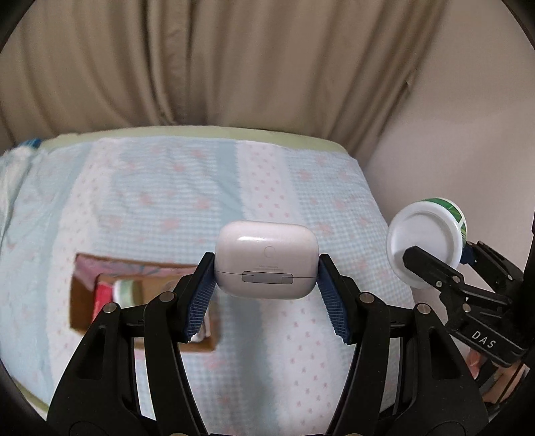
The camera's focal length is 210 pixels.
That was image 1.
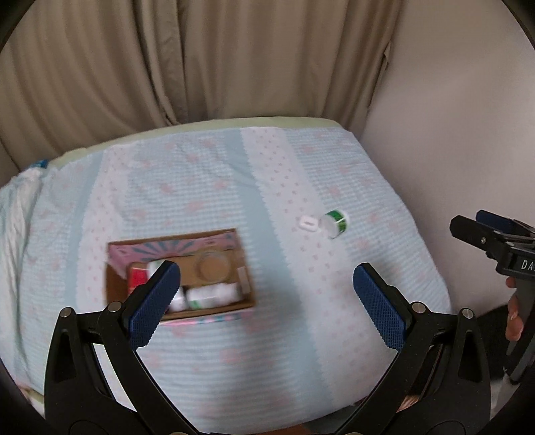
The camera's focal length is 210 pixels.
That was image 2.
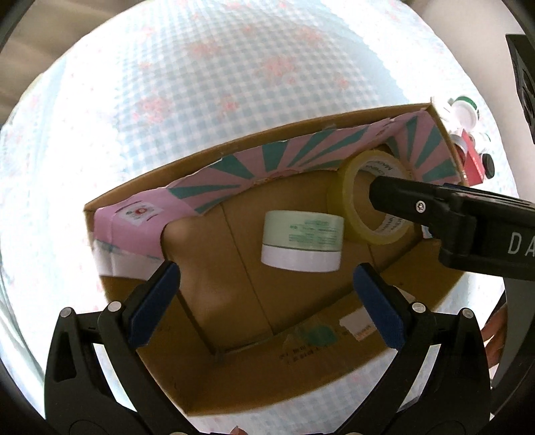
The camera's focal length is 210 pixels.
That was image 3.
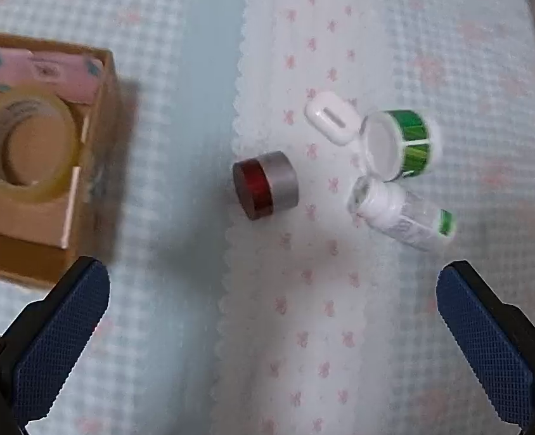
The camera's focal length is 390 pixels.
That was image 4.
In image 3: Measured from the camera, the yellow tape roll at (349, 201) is 6.0 in away.
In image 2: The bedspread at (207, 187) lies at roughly 22.0 in from the camera.
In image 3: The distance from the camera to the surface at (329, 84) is 6.7 in.
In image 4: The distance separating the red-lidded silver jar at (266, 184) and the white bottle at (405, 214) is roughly 4.6 in.
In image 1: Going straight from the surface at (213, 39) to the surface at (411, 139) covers 32.9 in.
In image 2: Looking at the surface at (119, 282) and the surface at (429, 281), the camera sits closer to the surface at (119, 282).
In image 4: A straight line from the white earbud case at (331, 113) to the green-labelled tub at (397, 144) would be 2.4 in long.
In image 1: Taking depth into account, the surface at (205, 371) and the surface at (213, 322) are 4.1 in apart.
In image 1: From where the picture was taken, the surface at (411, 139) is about 26.2 in away.
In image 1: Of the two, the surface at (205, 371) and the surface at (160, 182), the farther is the surface at (160, 182).
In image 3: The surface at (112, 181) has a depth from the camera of 5.7 in.
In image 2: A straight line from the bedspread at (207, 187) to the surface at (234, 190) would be 3.0 in long.
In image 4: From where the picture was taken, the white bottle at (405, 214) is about 11.7 in away.
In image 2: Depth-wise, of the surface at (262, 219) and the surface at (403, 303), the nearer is the surface at (403, 303).
